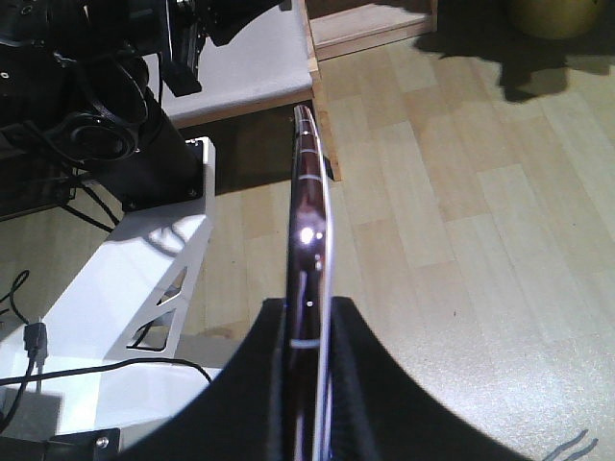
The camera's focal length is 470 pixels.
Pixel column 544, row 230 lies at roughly 122.6cm from the camera.
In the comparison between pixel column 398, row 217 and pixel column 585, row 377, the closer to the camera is pixel column 585, row 377.
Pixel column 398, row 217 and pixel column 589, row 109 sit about 63.5cm from each other.
